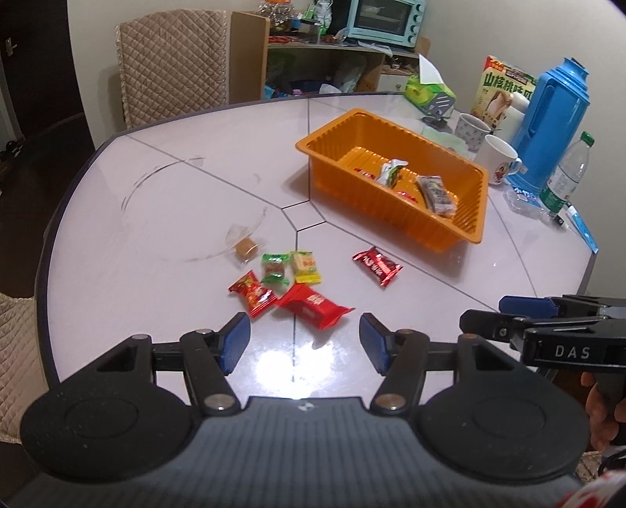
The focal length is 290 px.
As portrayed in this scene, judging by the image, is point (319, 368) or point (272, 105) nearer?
point (319, 368)

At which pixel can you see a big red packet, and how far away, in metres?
[315,305], 0.274 metres

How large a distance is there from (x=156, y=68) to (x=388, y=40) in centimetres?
106.2

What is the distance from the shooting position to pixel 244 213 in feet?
1.260

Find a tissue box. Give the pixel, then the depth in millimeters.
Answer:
(428,91), 678 millimeters

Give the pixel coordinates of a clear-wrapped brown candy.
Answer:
(245, 247)

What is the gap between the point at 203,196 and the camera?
1.292 ft

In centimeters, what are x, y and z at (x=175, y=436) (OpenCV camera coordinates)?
(-2.6, 3.8, 4.5)

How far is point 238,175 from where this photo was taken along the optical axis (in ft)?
1.416

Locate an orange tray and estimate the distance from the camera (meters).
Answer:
(475,231), 0.324 meters

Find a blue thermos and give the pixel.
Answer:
[548,117]

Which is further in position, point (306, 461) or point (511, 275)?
point (511, 275)

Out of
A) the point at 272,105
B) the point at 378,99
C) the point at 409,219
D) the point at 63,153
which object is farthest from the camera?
the point at 63,153

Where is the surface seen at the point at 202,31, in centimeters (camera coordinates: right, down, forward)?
(-39.2, -82.1, 83.3)

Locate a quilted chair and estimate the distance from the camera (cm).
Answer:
[171,58], 85.5 cm

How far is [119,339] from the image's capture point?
0.251 metres

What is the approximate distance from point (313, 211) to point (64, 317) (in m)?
0.355

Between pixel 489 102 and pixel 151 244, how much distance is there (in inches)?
33.98

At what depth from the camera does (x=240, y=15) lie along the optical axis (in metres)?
0.925

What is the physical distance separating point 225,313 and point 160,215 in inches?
6.87

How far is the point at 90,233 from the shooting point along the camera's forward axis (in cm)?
32.8

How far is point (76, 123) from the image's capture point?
1.876 m

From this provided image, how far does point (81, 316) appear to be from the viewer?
25.5 cm
